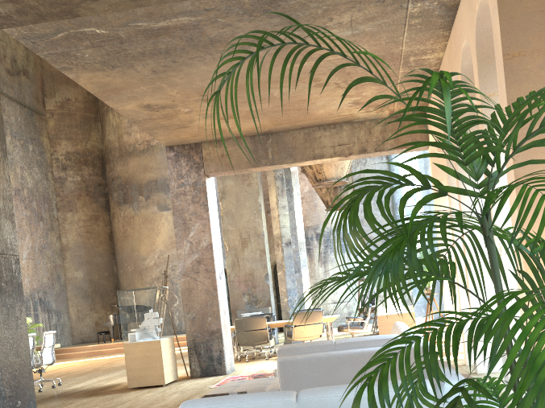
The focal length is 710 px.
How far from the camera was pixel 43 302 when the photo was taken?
955 inches

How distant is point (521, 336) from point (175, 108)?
8801 millimetres

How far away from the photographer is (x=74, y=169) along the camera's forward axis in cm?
2718

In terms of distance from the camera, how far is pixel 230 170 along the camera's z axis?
1184cm

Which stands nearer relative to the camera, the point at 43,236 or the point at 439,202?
the point at 439,202

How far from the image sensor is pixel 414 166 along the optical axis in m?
50.0

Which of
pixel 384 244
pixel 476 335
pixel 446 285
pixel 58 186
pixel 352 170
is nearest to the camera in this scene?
pixel 476 335

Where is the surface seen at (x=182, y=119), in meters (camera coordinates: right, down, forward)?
(-1.28, -1.18, 10.50)

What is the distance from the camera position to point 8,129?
23991 mm

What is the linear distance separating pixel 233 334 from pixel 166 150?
4283mm

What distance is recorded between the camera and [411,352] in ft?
19.3

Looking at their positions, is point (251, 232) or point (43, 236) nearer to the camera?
point (251, 232)

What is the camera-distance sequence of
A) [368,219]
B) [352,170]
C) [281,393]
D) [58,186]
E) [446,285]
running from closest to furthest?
[368,219] < [281,393] < [446,285] < [352,170] < [58,186]

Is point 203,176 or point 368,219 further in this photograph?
point 203,176

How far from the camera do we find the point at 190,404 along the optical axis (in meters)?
2.97

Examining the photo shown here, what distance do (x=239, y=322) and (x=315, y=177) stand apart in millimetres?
4204

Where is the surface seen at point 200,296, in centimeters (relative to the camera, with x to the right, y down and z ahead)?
(-119, 153, 1165)

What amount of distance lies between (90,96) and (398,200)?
12.4 metres

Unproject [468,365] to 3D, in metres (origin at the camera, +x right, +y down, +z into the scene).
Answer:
(2.59, 2.13, 9.11)

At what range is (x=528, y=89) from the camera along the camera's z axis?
17.9 ft

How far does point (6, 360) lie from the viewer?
4745mm

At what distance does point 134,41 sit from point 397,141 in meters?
5.29

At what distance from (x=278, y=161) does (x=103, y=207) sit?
17.3 metres
